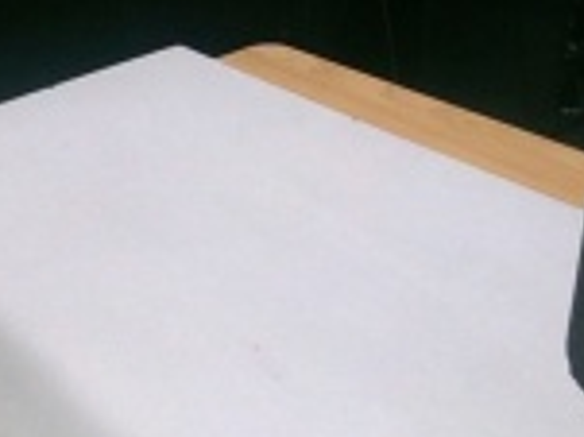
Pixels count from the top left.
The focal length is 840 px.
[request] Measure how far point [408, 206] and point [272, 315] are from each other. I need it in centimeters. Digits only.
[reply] 12.0
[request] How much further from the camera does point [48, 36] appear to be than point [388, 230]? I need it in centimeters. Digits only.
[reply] 72.1
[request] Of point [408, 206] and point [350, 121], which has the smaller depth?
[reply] point [408, 206]
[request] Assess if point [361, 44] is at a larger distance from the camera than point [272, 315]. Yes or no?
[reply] Yes.
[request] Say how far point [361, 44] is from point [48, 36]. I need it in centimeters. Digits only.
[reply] 57.1
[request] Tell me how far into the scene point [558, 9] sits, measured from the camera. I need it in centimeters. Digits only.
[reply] 151.1
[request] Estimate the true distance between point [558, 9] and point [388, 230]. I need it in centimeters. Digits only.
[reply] 118.7
